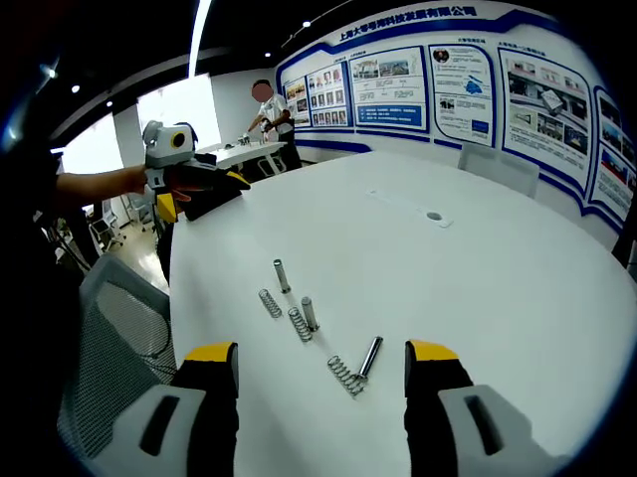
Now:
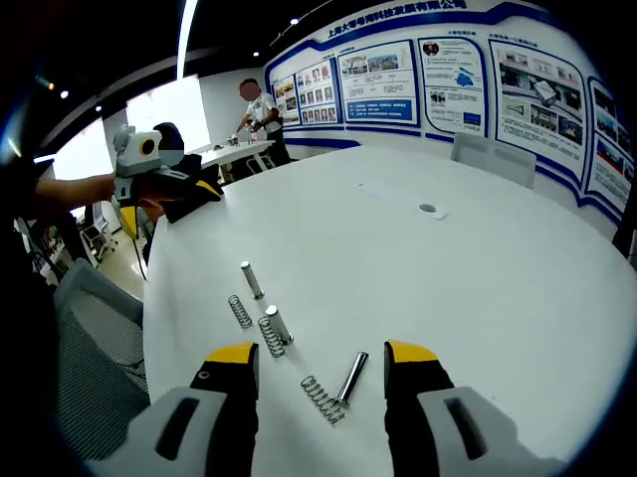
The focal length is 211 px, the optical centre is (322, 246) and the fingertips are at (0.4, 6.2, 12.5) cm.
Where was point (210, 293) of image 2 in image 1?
[239, 287]
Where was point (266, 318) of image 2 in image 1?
[295, 309]
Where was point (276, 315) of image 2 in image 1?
[309, 305]
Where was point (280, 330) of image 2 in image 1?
[309, 318]
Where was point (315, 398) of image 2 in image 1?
[339, 375]
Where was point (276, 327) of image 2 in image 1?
[306, 316]
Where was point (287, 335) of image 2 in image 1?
[314, 323]
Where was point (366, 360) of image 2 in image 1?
[381, 343]
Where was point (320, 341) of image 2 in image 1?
[343, 328]
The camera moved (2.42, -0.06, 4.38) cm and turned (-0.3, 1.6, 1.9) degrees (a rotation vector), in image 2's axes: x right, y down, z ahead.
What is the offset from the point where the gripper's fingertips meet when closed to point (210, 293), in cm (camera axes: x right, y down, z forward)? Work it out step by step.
Same point in image 1: (239, 287)
Lens distortion: too large to triangulate
Depth ≈ 28.8 cm
Right of the camera ≈ -17.4 cm
Down from the camera ≈ 7.4 cm
From the fingertips = (right, down, depth) - fingertips = (-17.4, 7.4, 28.8) - (0.4, 6.2, 12.5) = (-17.8, 1.2, 16.3) cm
Between the fingers? no
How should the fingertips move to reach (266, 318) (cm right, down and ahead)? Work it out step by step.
Same point in image 1: (295, 309)
Lens distortion: too large to triangulate
Depth ≈ 23.7 cm
Right of the camera ≈ -6.8 cm
Down from the camera ≈ 8.7 cm
From the fingertips = (right, down, depth) - fingertips = (-6.8, 8.7, 23.7) - (0.4, 6.2, 12.5) = (-7.2, 2.5, 11.2) cm
Between the fingers? no
